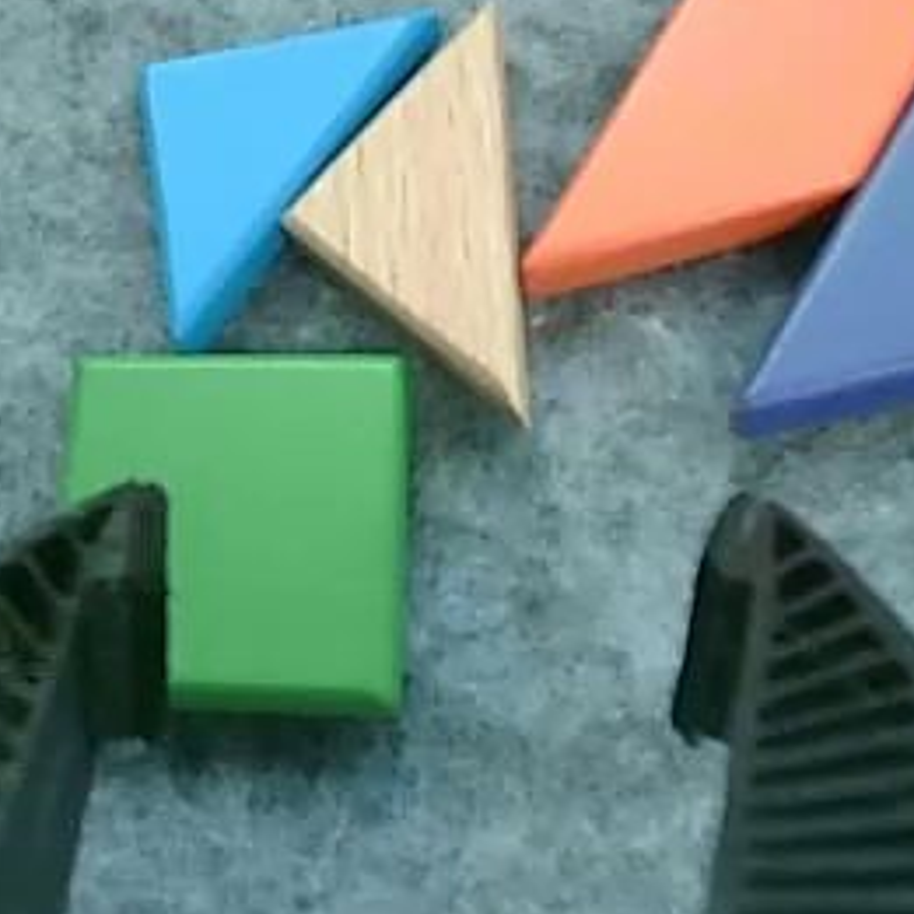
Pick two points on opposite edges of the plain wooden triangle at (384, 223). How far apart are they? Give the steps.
Physical span ≈ 2.3 cm
Edges: (292, 231), (512, 214)
Span in the image = sqrt((512 - 292)^2 + (231 - 214)^2) = 221 px
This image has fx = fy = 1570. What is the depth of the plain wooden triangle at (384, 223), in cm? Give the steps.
Depth = focal length * physical span / span in the image = 1570 * 2.3 / 221 = 16.3 cm
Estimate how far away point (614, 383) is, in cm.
16.1
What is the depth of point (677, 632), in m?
0.151
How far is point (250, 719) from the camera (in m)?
0.155
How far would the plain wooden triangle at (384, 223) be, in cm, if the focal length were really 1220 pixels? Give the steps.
Depth = focal length * physical span / span in the image = 1220 * 2.3 / 221 = 12.7 cm
